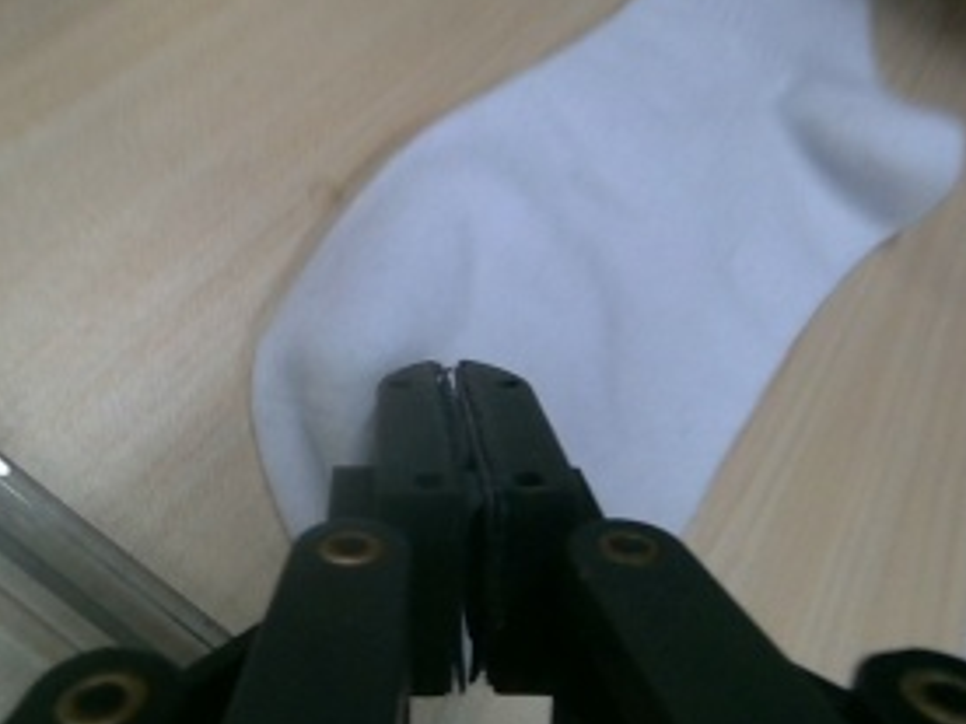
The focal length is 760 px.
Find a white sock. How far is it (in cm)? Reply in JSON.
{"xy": [603, 239], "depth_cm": 15.1}
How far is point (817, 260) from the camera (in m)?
0.174
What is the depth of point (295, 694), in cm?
5.2
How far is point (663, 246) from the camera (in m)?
0.157
